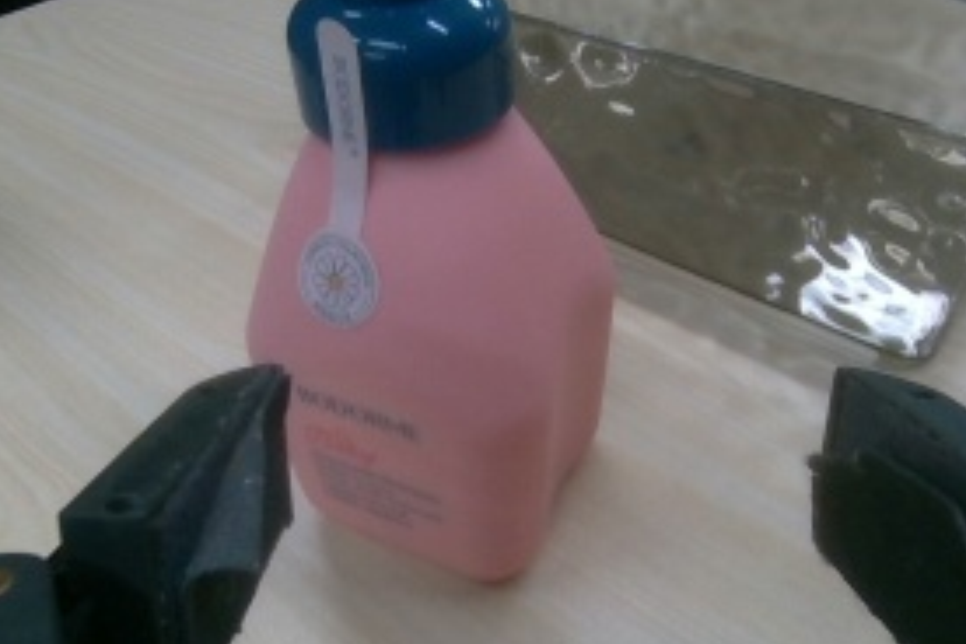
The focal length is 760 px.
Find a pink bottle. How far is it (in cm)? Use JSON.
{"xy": [432, 313], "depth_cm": 13.4}
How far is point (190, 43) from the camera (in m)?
0.444
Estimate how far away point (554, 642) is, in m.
0.181
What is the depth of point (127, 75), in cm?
42.0
